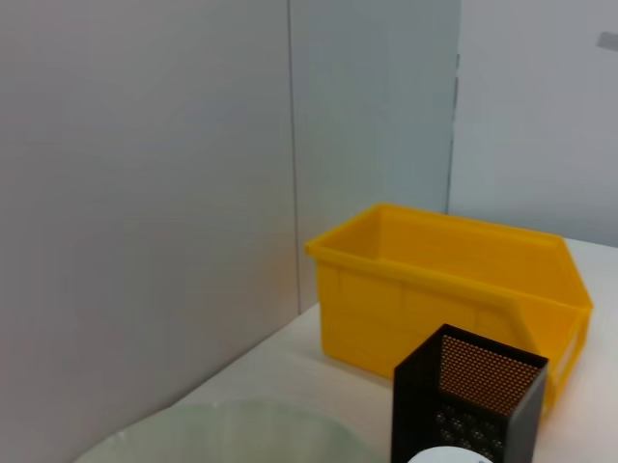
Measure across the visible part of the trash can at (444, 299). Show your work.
Actual span ~ 24.7 cm
Edges: (316, 266), (587, 337)
Span in the image = sqrt((587 - 316)**2 + (337 - 266)**2) = 280 px
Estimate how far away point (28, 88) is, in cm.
35.3
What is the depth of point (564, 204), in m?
0.885
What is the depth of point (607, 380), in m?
0.529
